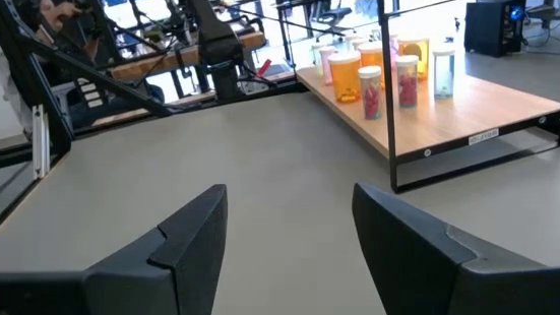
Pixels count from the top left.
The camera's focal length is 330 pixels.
Prompt: Is the target, the white cap seen at [371, 71], left or right of where the fingers are?
Response: right

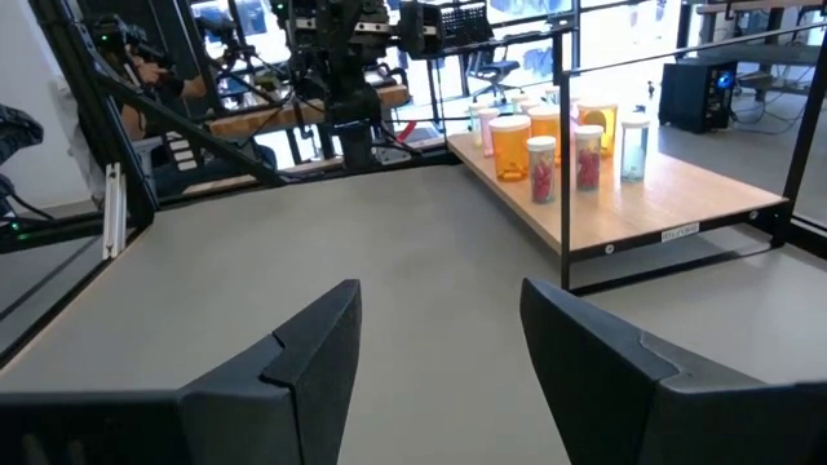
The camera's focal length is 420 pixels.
Prompt: Is the target, the white cap seen at [507, 123], left or right of where the fingers are?
Response: right

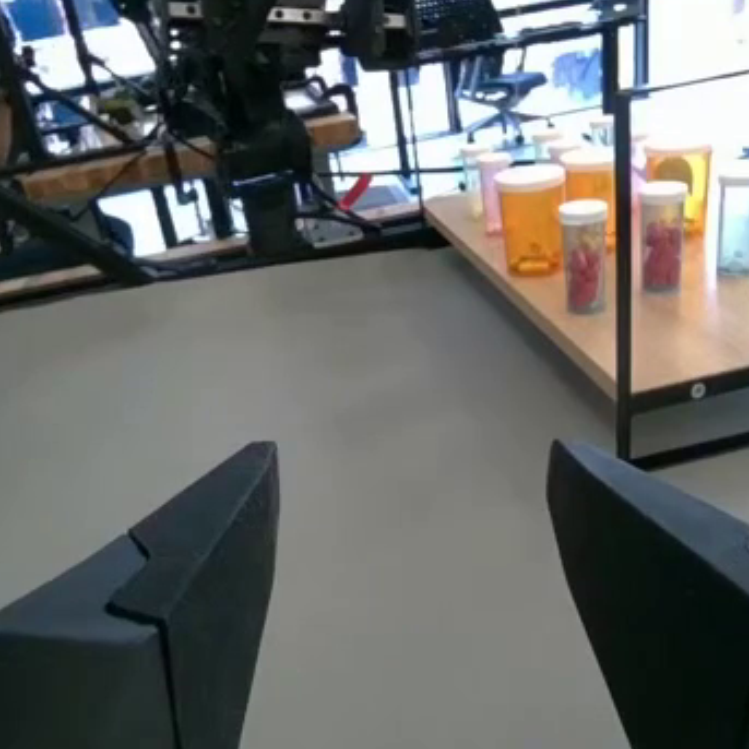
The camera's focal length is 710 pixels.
Prompt: Is the target, the white cap seen at [525, 177], left or right of where the fingers are?
Response: right

